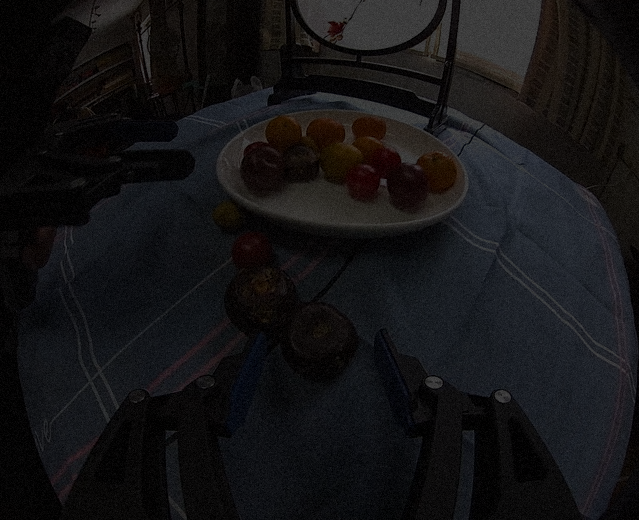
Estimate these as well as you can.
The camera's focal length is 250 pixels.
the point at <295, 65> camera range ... 16 inches
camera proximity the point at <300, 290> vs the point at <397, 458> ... the point at <397, 458>
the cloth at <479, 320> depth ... 6 inches
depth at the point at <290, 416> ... 4 inches
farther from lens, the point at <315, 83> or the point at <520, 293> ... the point at <315, 83>
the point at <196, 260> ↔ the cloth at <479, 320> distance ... 9 inches
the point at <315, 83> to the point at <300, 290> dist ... 19 inches
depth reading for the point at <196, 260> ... 7 inches
